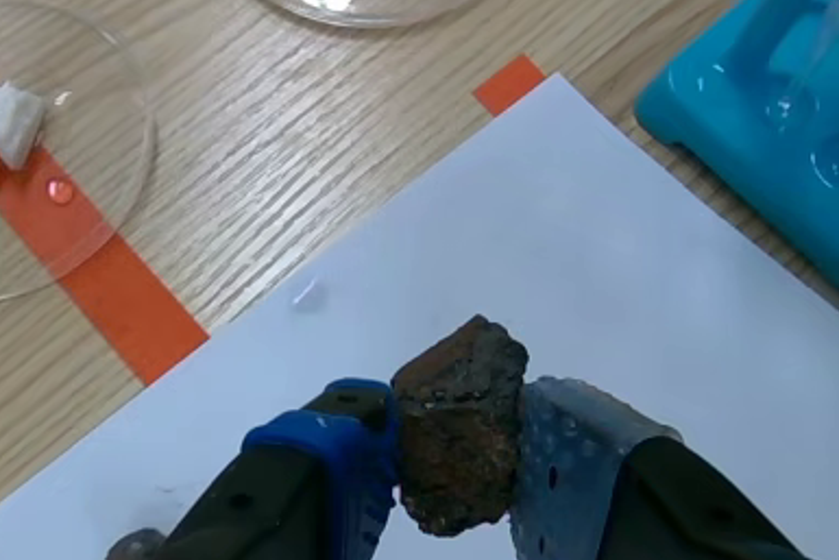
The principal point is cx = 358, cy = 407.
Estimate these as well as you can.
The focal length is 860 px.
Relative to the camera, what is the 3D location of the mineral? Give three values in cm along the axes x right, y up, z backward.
(1.6, -0.5, -13.6)
